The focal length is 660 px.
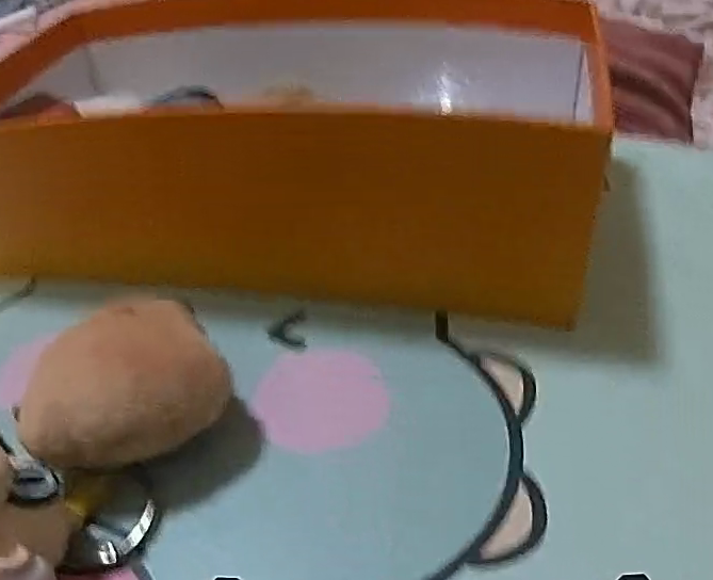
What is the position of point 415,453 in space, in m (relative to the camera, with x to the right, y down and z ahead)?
(0.014, 0.040, 0.157)

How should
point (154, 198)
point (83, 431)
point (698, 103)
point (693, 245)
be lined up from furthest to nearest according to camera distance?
point (698, 103), point (693, 245), point (154, 198), point (83, 431)

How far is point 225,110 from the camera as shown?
0.161m

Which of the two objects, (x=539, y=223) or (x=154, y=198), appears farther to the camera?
(x=154, y=198)

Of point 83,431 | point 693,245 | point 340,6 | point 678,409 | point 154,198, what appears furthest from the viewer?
point 340,6

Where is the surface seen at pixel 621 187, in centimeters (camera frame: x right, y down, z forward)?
(10.6, -4.5, 25.0)

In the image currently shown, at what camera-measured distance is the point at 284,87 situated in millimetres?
265

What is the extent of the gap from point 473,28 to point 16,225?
0.189 metres

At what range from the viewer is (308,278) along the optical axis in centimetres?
19.8

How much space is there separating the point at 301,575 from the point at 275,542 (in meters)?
0.011

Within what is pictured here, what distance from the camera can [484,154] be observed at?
0.154 m

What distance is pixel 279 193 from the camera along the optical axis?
177 mm

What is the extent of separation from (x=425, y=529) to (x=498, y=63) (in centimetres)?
19.5

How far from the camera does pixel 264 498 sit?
5.91 inches

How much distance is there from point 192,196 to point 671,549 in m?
0.157

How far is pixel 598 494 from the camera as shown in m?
0.143

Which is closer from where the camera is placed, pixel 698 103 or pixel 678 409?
pixel 678 409

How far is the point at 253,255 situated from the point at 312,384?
4.5 centimetres

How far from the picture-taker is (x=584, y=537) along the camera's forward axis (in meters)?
0.135

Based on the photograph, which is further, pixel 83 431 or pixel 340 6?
pixel 340 6

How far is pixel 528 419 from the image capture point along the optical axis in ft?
0.533

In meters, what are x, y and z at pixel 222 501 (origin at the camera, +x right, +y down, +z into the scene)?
(-0.033, 0.050, 0.150)

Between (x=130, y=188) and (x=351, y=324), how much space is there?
0.078m
